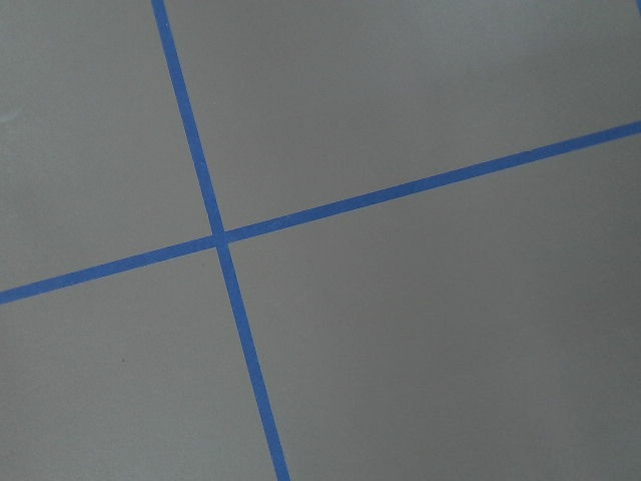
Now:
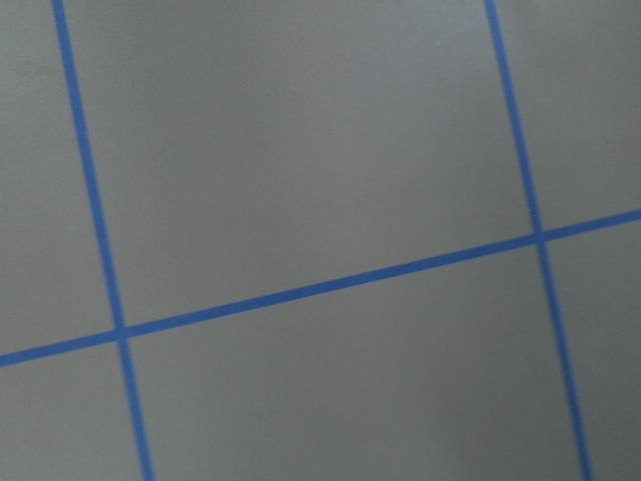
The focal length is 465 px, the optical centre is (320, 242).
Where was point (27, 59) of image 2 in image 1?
out of view
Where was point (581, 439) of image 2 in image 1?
out of view
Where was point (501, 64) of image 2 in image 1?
out of view
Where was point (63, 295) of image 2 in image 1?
[157, 199]
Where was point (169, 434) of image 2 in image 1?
[277, 347]
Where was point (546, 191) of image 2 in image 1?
out of view
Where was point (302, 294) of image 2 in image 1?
[416, 188]
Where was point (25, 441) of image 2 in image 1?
[124, 358]
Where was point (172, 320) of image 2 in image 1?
[275, 222]
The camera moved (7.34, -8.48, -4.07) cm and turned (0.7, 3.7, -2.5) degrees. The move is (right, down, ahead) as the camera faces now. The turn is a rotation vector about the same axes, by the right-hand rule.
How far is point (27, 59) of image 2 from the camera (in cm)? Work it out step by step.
Match in image 1: out of view, so can't triangulate
Estimated depth ~ 42.4 cm
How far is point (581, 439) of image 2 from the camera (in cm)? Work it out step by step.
Match in image 1: out of view, so can't triangulate
Estimated depth ~ 44.8 cm
